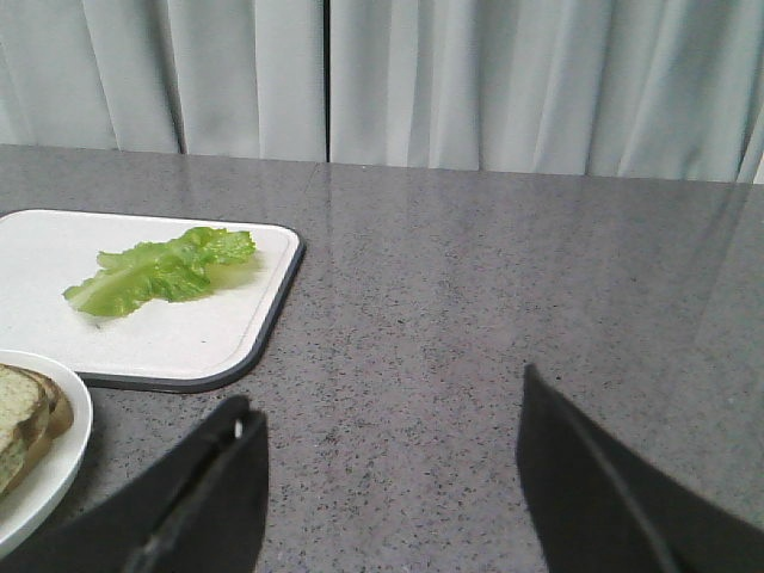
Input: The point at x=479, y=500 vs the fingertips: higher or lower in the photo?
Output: lower
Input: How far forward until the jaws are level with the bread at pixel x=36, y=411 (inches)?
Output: 7.3
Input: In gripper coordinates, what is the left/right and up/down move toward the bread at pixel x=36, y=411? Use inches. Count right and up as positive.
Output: (-7.7, -4.7)
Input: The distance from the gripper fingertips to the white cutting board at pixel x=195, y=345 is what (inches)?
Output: 13.5
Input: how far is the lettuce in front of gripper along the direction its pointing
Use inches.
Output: 14.1
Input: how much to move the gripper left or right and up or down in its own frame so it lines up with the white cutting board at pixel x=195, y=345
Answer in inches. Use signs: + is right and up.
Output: (-5.5, -5.1)
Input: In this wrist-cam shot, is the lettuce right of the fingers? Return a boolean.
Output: false
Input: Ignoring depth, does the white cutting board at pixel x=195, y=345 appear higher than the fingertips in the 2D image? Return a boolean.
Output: true
